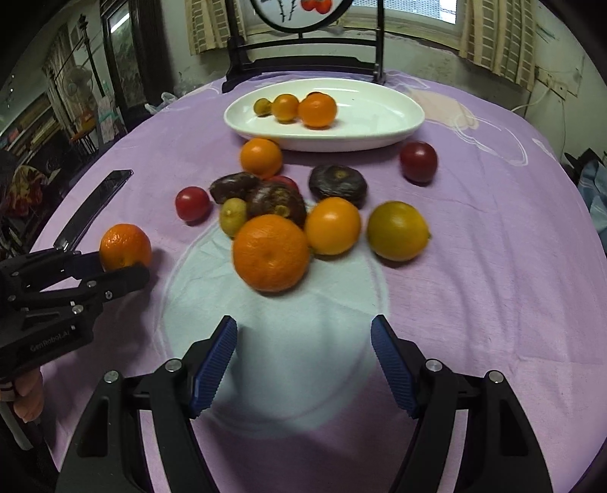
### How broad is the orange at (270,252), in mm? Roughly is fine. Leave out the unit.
44

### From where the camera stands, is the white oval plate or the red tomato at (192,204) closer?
red tomato

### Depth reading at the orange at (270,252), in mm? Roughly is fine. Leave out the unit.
120

